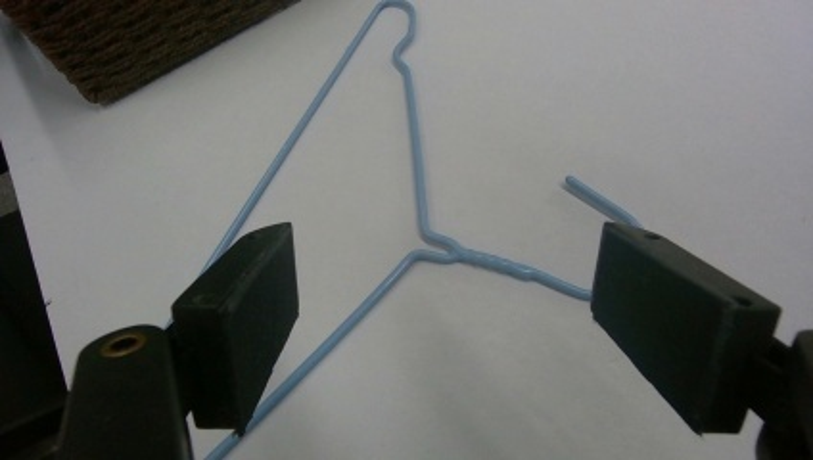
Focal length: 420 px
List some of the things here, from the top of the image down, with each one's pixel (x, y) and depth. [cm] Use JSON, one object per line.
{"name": "brown wicker basket", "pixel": [108, 50], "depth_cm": 28.2}
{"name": "blue wire hanger", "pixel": [447, 250], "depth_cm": 19.8}

